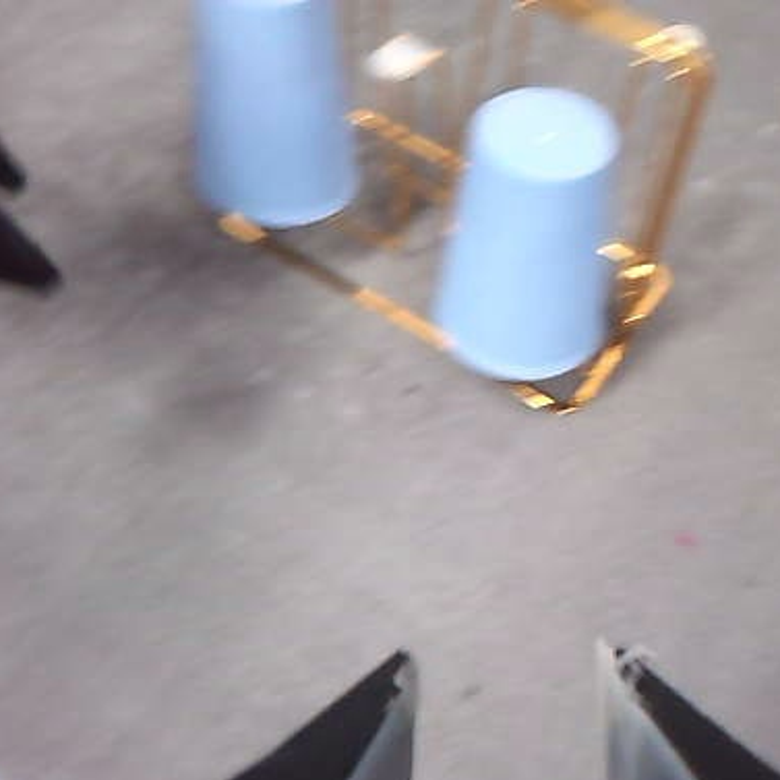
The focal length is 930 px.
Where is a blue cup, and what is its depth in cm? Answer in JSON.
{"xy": [276, 156], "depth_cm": 43.1}
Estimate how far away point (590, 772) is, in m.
0.389
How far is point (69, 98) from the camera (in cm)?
55.3
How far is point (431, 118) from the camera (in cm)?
59.1
